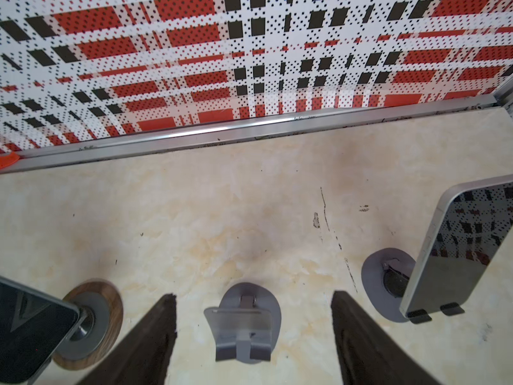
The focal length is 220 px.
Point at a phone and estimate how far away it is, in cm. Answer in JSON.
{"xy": [478, 210], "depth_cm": 16.0}
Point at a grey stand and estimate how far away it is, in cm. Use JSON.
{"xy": [245, 320], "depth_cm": 18.9}
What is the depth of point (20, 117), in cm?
36.1
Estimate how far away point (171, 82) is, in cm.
34.8
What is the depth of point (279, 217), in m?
0.328
